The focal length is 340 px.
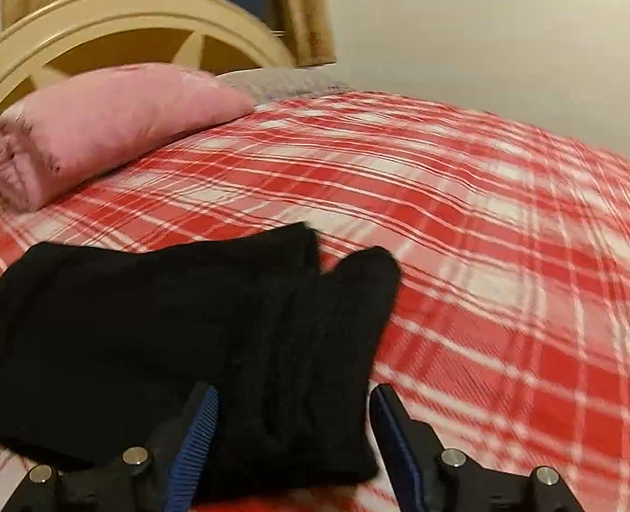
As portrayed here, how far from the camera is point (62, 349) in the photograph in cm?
15.2

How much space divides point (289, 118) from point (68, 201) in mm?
515

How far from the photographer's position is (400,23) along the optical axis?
140.2 centimetres

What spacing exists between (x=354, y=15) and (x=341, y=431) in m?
1.901

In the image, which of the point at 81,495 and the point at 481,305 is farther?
the point at 481,305

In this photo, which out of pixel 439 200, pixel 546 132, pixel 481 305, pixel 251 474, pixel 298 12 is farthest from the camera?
pixel 298 12

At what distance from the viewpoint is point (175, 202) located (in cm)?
38.4

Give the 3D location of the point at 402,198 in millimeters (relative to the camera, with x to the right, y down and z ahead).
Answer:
(98, -66, 369)

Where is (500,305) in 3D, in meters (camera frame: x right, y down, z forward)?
(0.141, 0.032, 0.227)

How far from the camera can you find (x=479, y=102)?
1474mm

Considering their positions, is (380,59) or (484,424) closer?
(484,424)

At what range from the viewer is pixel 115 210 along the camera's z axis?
0.382 metres

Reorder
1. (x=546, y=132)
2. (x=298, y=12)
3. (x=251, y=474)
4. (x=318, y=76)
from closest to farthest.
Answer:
(x=251, y=474)
(x=546, y=132)
(x=318, y=76)
(x=298, y=12)

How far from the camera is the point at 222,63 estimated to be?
3.921 feet

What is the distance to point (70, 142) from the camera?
1.365 ft

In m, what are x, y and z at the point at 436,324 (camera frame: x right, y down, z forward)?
(0.082, 0.043, 0.213)

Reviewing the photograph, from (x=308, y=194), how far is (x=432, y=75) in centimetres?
153.9

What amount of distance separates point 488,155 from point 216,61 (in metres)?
1.115

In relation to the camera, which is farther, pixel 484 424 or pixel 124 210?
pixel 124 210

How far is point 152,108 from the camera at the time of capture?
558 millimetres

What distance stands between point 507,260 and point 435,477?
26.2 cm

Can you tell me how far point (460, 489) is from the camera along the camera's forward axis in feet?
0.190

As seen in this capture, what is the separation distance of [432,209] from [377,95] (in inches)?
40.13
